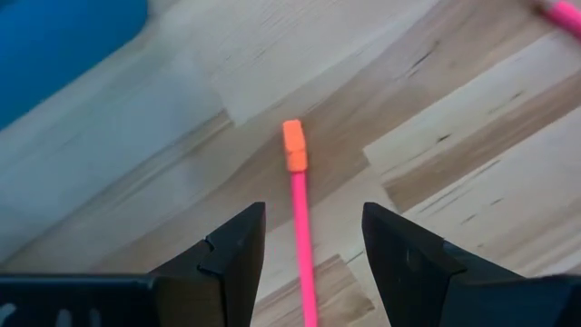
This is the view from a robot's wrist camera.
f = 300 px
Prompt: Are you pointing at the pink pencil at (300, 227) closely enough that the miss is under 5 cm?
Response: Yes

